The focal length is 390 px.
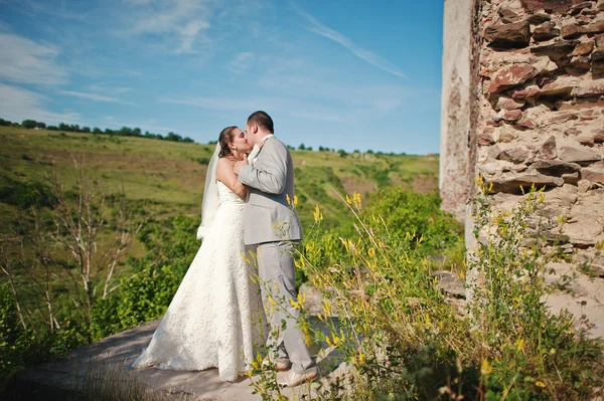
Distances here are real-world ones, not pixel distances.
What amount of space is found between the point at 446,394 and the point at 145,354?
9.79ft

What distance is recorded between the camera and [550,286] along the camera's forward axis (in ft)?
8.31

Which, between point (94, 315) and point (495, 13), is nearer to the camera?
point (495, 13)

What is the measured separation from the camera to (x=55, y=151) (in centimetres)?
1639

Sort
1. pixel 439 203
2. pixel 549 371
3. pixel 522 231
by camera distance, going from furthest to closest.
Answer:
pixel 439 203 > pixel 522 231 > pixel 549 371

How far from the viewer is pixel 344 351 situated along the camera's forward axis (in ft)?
7.64

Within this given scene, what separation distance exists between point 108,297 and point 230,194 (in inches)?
196

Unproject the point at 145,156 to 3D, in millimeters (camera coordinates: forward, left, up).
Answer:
(20219, 8215, 2325)

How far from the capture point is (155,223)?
14.9 metres

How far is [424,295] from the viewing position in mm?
2732

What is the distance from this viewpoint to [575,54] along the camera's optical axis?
3387 mm

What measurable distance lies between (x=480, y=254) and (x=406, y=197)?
6.42m

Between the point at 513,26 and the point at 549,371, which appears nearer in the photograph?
the point at 549,371

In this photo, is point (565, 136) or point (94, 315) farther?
point (94, 315)

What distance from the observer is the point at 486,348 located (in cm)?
246

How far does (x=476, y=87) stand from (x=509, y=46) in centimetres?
54

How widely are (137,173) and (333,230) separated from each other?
542 inches

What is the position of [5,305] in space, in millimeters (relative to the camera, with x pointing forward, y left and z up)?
(4602, 3541, -1250)

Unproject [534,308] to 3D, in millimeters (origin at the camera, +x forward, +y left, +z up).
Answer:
(2461, -1482, -688)

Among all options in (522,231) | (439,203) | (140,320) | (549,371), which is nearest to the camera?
(549,371)

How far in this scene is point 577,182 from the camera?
3.38m

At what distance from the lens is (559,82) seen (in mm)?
3457

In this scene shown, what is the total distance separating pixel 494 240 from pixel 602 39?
1.95 metres
